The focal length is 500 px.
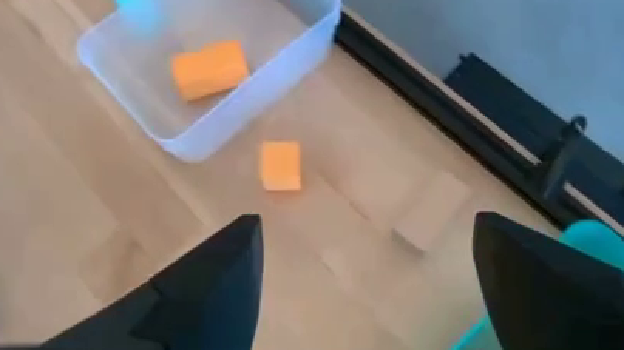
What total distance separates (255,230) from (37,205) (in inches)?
15.24

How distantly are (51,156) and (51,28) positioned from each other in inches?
5.44

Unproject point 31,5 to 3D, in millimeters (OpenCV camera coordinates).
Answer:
(-278, -169, 496)

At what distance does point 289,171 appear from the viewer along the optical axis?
1.283 feet

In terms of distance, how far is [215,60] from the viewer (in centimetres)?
42.9

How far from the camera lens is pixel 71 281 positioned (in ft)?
1.303

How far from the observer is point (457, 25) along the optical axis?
4.614 feet

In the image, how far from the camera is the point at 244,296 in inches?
3.63

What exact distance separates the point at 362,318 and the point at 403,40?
3.785 ft

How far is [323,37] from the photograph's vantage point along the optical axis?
1.375 ft

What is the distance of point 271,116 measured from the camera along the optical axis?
0.438 m

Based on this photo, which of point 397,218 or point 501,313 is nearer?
point 501,313

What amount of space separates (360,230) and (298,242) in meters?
0.050

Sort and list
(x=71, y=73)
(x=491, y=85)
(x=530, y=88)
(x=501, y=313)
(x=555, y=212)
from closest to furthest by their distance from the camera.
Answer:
1. (x=501, y=313)
2. (x=555, y=212)
3. (x=71, y=73)
4. (x=491, y=85)
5. (x=530, y=88)

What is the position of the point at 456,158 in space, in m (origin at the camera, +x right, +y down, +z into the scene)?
(0.120, -0.014, 0.413)

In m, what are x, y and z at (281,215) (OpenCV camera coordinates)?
(-0.024, 0.032, 0.407)

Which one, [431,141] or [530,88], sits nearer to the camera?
[431,141]

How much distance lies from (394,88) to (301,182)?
0.116 meters

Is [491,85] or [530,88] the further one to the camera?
[530,88]

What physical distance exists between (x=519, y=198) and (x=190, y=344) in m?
0.371

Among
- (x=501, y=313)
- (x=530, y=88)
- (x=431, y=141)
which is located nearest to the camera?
(x=501, y=313)

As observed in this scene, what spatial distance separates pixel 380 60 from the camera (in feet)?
1.424

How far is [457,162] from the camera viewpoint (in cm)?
41.1
